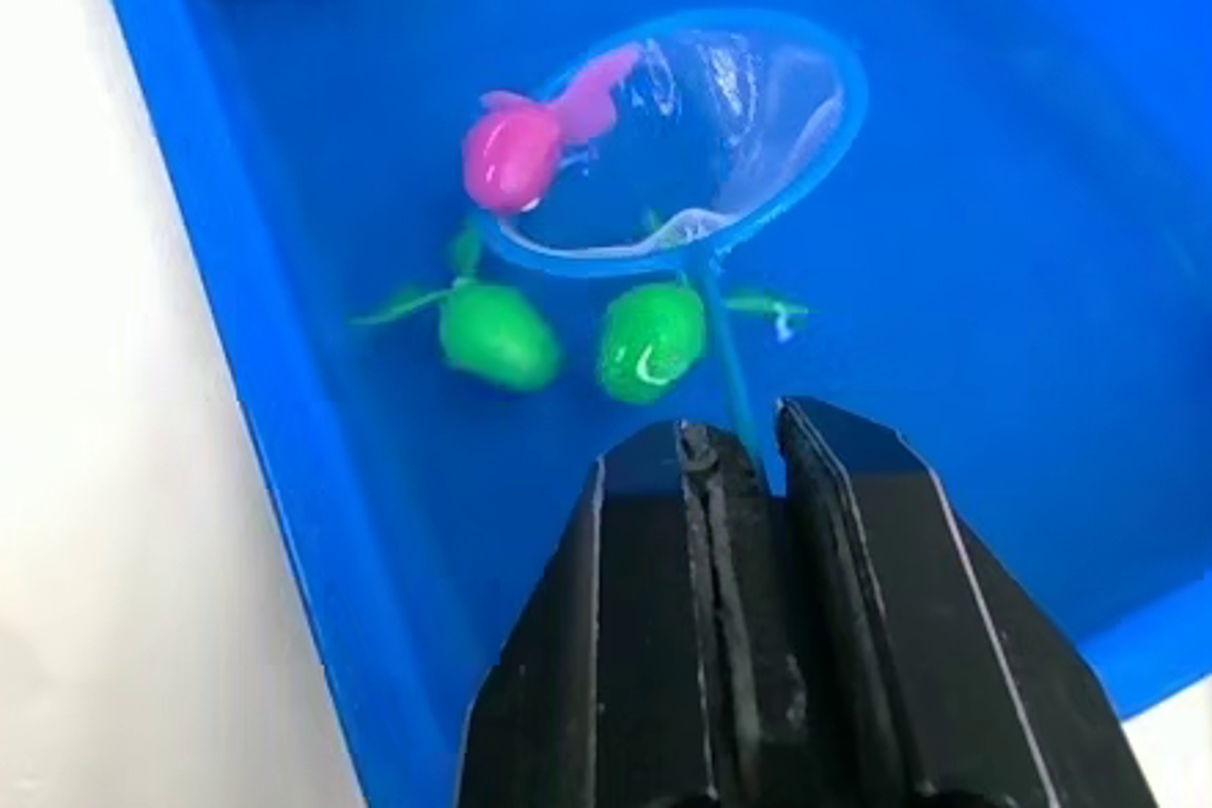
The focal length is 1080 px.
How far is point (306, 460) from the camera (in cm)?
14.5
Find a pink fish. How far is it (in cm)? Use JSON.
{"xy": [515, 144], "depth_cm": 20.2}
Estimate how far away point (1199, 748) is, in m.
0.19
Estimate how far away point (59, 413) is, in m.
0.22
